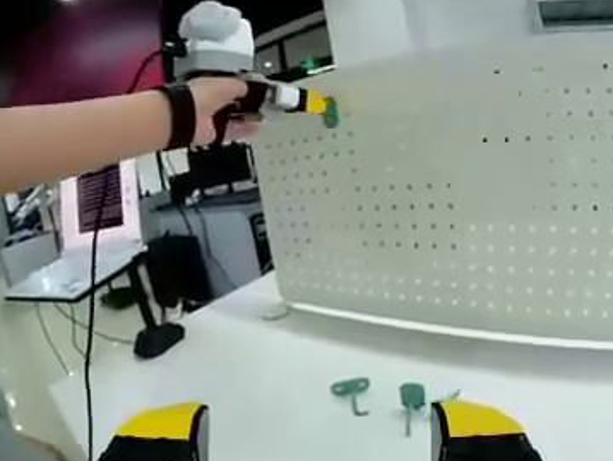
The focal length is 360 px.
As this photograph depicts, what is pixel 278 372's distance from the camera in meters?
0.45

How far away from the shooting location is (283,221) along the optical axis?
59.7cm

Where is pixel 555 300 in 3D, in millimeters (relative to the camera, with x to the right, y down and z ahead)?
(299, 84, 356)

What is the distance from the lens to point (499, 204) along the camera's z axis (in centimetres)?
37.7

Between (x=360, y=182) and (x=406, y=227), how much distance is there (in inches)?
3.43

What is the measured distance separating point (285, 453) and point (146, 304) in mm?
767

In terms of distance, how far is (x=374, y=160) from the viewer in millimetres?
463

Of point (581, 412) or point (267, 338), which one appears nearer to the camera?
point (581, 412)

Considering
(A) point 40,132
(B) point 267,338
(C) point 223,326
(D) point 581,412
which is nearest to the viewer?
(A) point 40,132

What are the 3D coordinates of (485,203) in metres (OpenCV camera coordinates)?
(0.209, -0.033, 0.387)

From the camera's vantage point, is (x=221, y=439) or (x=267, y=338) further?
(x=267, y=338)

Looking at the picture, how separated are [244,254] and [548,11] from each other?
2.61 metres

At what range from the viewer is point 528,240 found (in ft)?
1.19

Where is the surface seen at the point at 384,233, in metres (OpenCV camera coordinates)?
(0.106, 0.005, 0.485)

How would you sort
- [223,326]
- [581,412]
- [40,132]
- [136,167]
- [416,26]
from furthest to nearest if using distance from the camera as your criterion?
[416,26] → [136,167] → [223,326] → [581,412] → [40,132]

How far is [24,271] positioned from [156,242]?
206.0 cm

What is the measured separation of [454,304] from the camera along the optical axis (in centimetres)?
44.5

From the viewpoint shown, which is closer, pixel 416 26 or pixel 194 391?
pixel 194 391

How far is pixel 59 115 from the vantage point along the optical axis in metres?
0.23

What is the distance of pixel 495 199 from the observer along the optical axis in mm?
378

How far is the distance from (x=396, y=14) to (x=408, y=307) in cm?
261.7

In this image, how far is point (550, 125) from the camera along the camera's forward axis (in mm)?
314

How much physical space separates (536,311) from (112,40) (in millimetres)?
895
